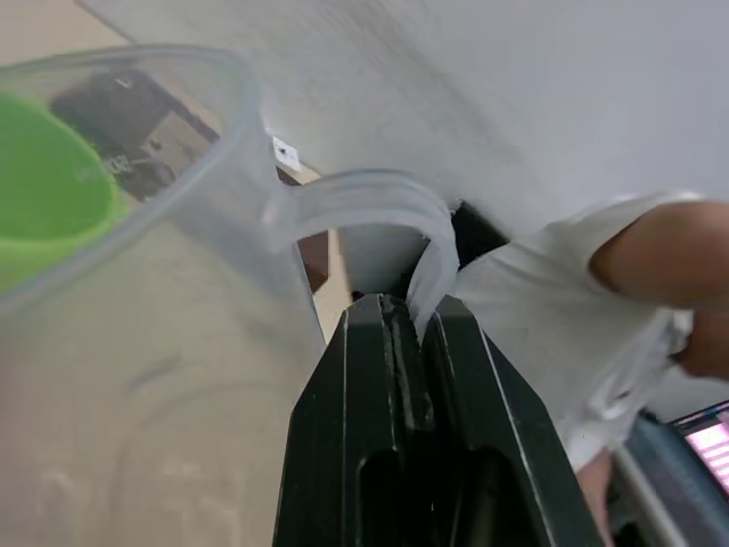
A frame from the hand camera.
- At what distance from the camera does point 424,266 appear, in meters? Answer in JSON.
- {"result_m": 0.082}
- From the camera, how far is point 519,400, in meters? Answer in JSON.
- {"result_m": 0.063}
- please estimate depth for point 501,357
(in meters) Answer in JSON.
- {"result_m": 0.069}
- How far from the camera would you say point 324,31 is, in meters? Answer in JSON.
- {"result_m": 0.621}
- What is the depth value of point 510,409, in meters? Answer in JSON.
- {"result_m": 0.061}
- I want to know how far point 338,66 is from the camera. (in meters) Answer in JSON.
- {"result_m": 0.663}
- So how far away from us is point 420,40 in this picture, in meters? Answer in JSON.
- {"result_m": 0.647}
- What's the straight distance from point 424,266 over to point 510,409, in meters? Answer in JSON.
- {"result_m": 0.030}
